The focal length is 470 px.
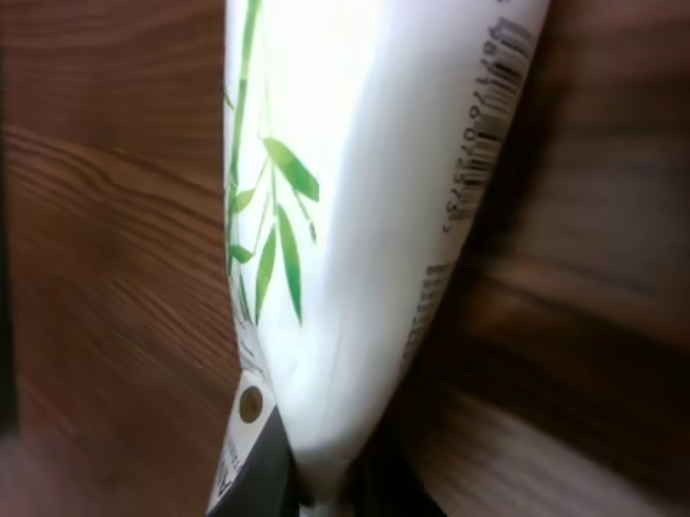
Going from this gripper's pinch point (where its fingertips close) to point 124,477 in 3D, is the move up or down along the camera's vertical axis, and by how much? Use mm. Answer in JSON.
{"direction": "down", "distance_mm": 70}

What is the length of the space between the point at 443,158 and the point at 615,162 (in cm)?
3.2

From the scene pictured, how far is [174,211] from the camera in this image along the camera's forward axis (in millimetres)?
159

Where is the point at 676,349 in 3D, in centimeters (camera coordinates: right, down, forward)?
(5.5, 1.5, 7.9)

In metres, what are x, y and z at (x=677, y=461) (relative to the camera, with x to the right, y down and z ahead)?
(0.057, 0.035, 0.081)

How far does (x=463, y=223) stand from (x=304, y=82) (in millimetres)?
34

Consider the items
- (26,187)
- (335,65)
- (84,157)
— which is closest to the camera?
(335,65)

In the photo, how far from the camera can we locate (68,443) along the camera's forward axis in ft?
0.839

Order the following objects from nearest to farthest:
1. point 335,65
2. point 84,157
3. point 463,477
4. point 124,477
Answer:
point 335,65 < point 463,477 < point 84,157 < point 124,477

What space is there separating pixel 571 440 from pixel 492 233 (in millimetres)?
43

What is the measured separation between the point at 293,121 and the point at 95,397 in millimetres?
211

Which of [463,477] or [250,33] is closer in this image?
[250,33]

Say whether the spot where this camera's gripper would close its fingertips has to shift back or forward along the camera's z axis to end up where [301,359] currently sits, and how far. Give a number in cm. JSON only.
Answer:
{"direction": "back", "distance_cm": 2.2}

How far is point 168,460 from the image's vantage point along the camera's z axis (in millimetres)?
188

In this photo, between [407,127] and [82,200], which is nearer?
[407,127]

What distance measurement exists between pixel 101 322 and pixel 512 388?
0.602 ft

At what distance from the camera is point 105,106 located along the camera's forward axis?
0.588 ft

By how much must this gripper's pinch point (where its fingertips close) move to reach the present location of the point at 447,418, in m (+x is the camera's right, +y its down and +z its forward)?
(0.027, 0.002, 0.012)

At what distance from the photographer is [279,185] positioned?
77 millimetres

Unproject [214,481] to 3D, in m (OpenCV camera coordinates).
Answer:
(-0.047, 0.081, 0.168)

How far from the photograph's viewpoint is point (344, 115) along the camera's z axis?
6.7 centimetres

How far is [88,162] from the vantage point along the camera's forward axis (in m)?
0.194

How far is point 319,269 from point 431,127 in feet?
0.087

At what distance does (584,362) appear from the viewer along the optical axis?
0.088 metres

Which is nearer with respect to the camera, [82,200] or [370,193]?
[370,193]

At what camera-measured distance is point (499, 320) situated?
0.096 meters

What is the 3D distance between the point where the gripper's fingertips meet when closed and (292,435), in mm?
22
